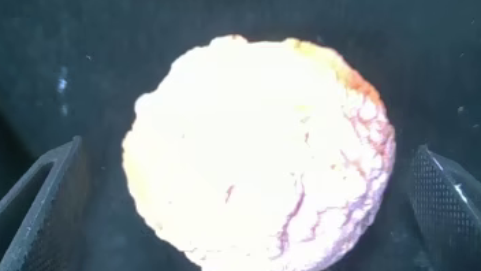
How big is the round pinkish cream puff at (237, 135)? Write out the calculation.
Physical size ~ 7.0 cm
Opposite edges: (168, 71), (355, 244)
Size in the image = sqrt((355 - 168)**2 + (244 - 71)**2) = 255 px
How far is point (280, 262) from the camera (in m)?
0.114
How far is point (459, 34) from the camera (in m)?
0.147
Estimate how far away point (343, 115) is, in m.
0.109
